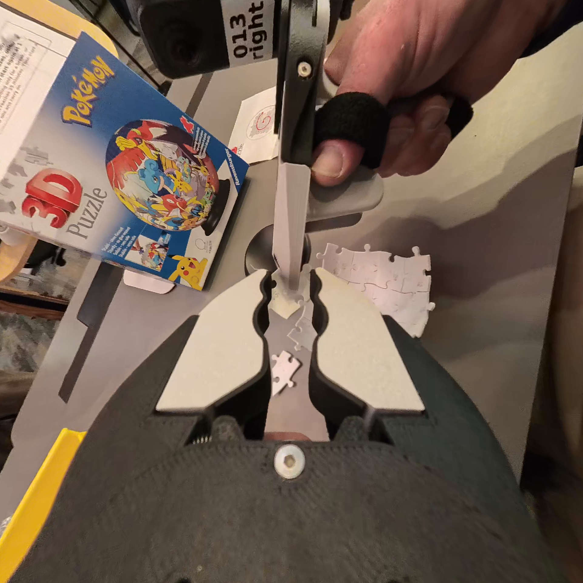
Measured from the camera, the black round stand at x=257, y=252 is 29.2 cm away.
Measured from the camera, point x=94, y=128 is 23.7 cm away.
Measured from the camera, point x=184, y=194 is 29.6 cm away.
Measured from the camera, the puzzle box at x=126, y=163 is 25.7 cm away.
